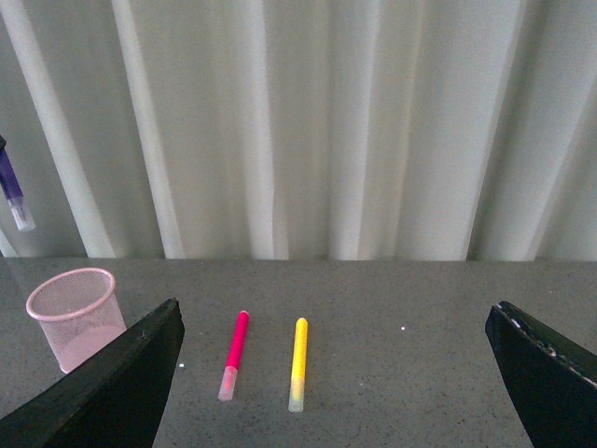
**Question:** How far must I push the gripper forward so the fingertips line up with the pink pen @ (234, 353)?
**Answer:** 24.1 centimetres

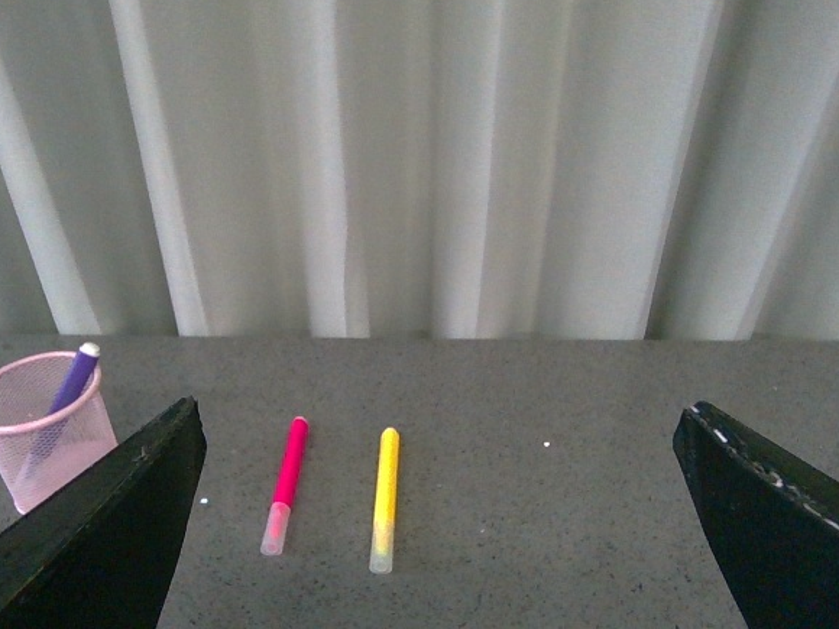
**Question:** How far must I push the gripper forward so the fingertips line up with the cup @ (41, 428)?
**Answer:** 21.5 centimetres

